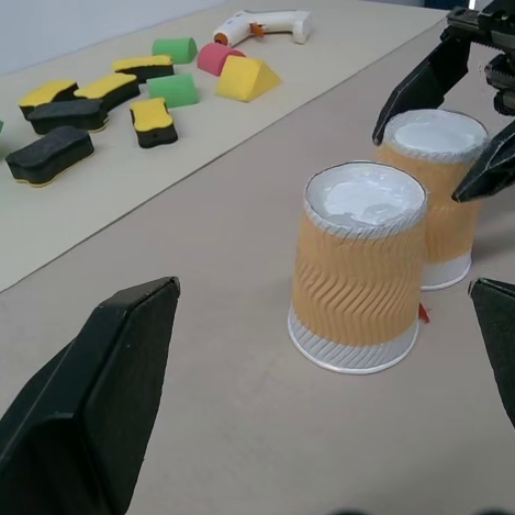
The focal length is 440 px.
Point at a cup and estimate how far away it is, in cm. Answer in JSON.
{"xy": [351, 318], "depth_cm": 20.0}
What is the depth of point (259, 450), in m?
0.194
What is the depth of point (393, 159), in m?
0.223
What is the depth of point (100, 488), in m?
0.065
